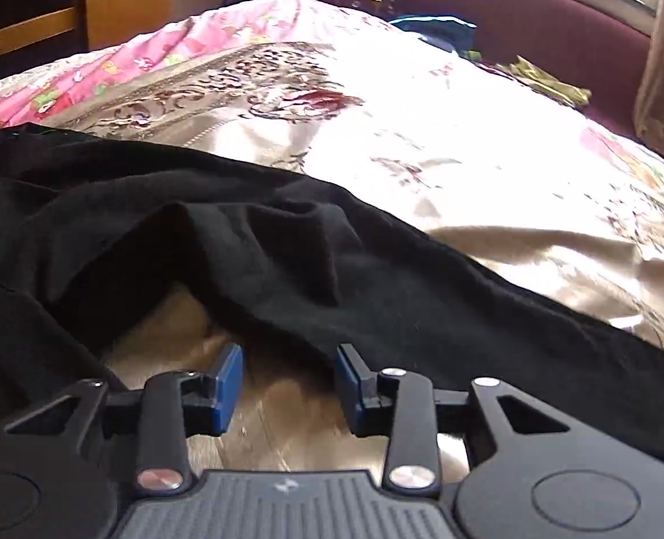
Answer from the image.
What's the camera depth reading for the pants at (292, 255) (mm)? 309 mm.
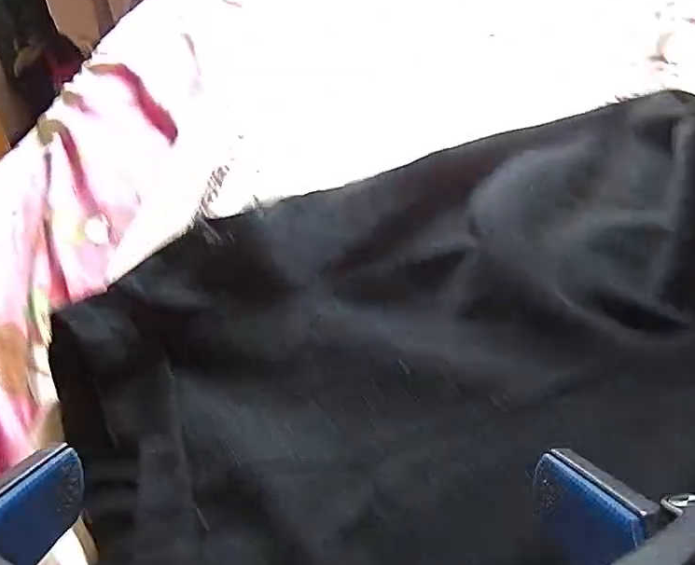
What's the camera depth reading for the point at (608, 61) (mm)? 548 mm.
